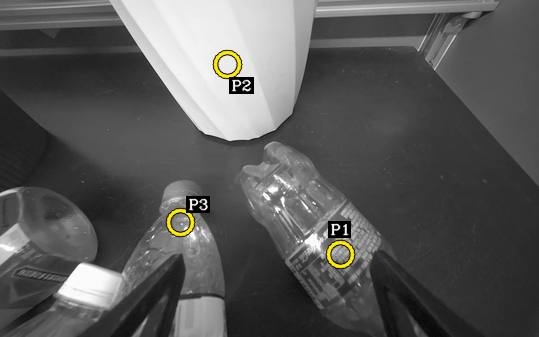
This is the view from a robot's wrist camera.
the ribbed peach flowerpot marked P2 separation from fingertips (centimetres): 13
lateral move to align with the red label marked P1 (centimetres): right 4
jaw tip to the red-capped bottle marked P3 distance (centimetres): 8
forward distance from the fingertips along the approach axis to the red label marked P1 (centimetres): 1
